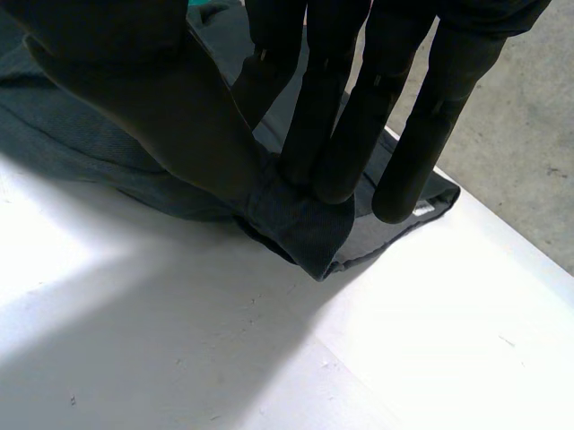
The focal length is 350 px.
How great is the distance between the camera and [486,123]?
22.97 inches

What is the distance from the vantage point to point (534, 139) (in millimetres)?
556

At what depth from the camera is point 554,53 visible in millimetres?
517

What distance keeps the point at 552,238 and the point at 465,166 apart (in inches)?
7.17

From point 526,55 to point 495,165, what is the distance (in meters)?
0.170

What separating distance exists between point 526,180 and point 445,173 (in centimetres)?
12.4

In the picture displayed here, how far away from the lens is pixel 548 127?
54.4 cm

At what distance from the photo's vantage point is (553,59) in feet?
1.704

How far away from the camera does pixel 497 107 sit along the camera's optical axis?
56.9 centimetres

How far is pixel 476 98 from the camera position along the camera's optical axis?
1.904 feet

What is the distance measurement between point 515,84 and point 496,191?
6.82 inches

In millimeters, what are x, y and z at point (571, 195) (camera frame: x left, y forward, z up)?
(-454, 552, 26)

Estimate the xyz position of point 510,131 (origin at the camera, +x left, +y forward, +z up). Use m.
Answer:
(-0.369, 0.569, 0.132)

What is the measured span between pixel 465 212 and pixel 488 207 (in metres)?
0.146

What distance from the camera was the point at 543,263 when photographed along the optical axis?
0.530 m

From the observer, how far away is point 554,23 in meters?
0.508

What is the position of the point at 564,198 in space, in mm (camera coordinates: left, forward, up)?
(-447, 558, 22)
